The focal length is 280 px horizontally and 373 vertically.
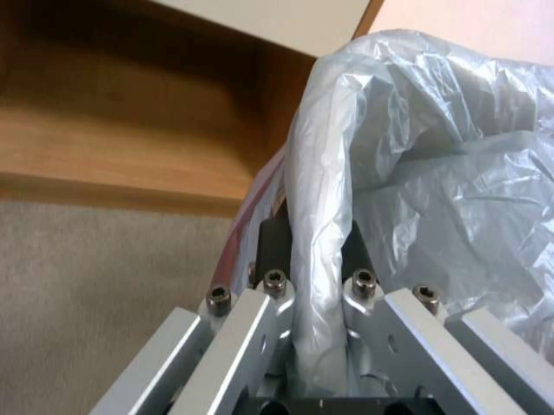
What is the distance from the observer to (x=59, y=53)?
0.423 m

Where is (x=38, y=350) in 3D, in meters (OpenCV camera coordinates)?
(-0.283, 0.127, 0.330)

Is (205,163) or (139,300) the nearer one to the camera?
(139,300)

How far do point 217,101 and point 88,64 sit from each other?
20.3 centimetres

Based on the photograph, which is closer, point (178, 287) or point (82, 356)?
point (82, 356)

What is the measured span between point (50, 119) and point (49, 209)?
9.5 cm

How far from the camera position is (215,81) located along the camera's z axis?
532mm

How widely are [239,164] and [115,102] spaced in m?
0.201

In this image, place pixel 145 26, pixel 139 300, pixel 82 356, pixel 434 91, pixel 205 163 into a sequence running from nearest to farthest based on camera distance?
1. pixel 434 91
2. pixel 82 356
3. pixel 139 300
4. pixel 205 163
5. pixel 145 26

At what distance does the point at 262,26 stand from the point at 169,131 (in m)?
0.247

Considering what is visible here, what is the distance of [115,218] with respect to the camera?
0.425m

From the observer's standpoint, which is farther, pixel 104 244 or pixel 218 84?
pixel 218 84

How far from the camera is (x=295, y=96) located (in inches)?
16.46

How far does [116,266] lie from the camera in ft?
1.311

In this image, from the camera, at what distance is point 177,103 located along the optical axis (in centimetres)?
47.5

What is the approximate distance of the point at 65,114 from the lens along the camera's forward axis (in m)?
0.387

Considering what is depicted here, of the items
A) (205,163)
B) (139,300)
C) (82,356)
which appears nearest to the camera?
(82,356)

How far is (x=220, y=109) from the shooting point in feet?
1.662

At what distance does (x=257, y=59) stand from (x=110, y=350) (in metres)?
0.470

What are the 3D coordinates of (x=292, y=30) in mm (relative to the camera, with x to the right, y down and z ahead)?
(14, -124, 262)

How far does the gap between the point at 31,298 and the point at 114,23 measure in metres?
0.362

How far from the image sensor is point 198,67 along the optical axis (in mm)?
531

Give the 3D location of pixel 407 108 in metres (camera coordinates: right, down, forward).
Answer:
(0.064, -0.037, 0.138)
